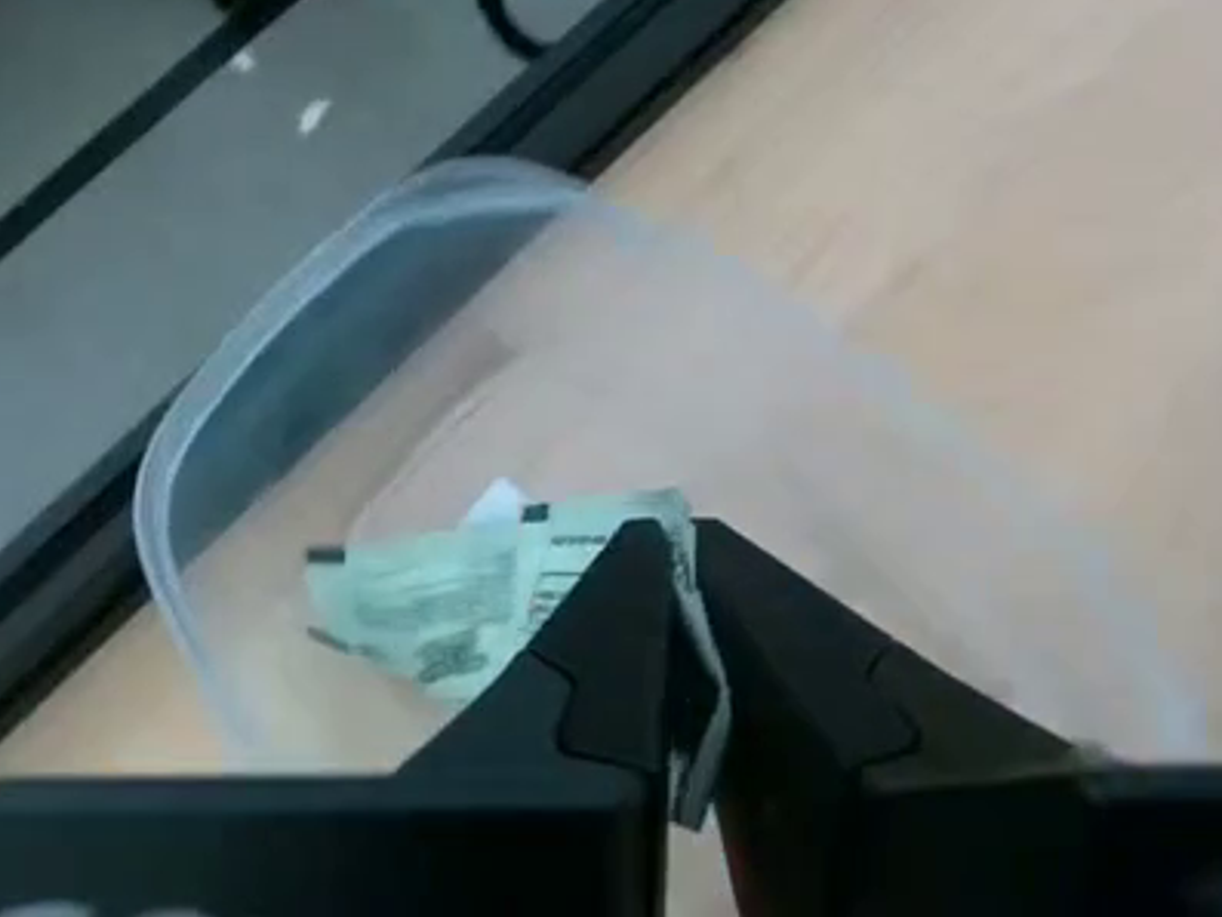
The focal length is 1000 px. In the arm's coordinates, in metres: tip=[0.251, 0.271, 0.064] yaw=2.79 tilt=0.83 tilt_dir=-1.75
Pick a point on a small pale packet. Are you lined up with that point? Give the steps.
Small pale packet: at (706, 724)
Spot straight below the gripper: (714, 666)
Gap right in the image ≈ 0.004 m
Gap up in the image ≈ -0.020 m
Image right, in the arm's axes = (cos(yaw), sin(yaw)) = (cos(2.79), sin(2.79)) = (-0.939, 0.344)
Image up, in the arm's axes = (-sin(yaw), cos(yaw)) = (-0.344, -0.939)
Move = gap right · image right + gap up · image up = 0.004 · (-0.939, 0.344) + (-0.020) · (-0.344, -0.939) = (0.003, 0.020) m
New position = tip + move = (0.251, 0.271) + (0.003, 0.020) = (0.254, 0.291) m
Length of the move = √(0.003² + 0.020²) = 0.02022 m
Lined up (within 0.02 m)? 0.02022 ≥ 0.02, so no
